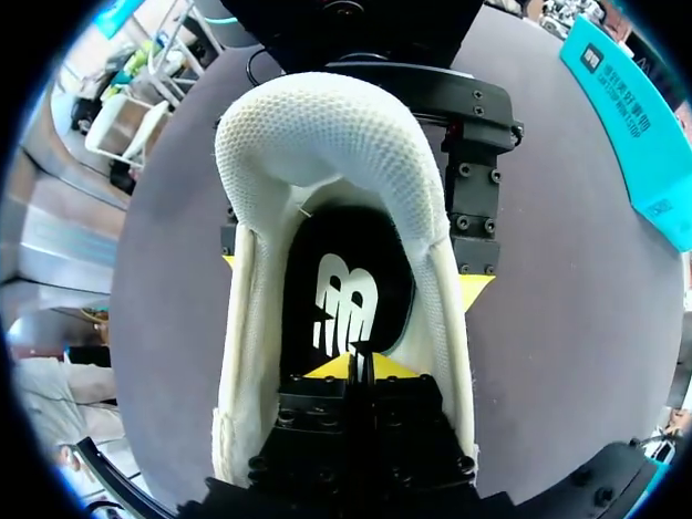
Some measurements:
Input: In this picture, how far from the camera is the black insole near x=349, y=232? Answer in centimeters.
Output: The camera is 10.0cm from the black insole near x=349, y=232.
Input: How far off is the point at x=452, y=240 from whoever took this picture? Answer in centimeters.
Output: Maybe 7.8cm.
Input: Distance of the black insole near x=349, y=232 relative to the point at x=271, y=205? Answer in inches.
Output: It's about 1.7in.
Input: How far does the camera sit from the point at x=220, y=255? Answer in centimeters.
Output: Its depth is about 16.4cm.
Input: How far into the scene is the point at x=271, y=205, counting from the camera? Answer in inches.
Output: Maybe 2.5in.
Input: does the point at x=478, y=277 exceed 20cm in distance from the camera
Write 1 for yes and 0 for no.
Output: 0
